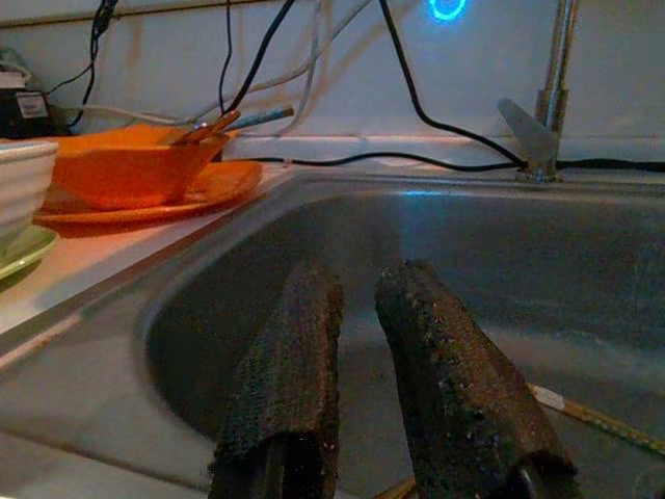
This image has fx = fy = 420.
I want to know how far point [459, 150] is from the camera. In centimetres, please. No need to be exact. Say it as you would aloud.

Forty-seven centimetres

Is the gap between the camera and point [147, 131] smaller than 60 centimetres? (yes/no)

Yes

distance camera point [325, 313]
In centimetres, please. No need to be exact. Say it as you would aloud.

Eight centimetres

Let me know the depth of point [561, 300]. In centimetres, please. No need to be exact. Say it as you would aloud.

Forty-one centimetres

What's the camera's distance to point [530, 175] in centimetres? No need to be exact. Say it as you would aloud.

Forty-two centimetres

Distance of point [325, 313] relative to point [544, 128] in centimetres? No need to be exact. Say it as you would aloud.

Thirty-eight centimetres

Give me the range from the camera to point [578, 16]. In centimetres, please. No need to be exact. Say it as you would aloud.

Forty-one centimetres

